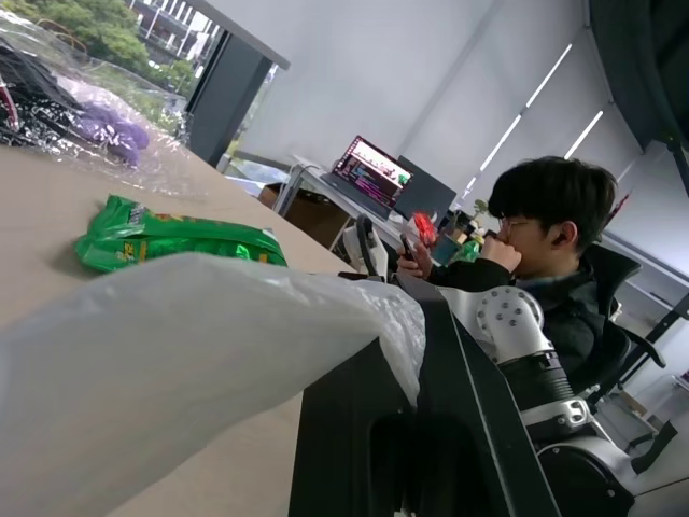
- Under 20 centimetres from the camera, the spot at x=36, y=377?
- yes
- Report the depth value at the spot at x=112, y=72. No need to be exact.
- 55 centimetres
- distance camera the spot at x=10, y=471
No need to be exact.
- 8 centimetres
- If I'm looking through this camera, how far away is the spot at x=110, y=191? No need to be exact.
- 43 centimetres
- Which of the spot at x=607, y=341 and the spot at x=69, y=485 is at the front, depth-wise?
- the spot at x=69, y=485
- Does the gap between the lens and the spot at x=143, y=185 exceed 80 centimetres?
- no
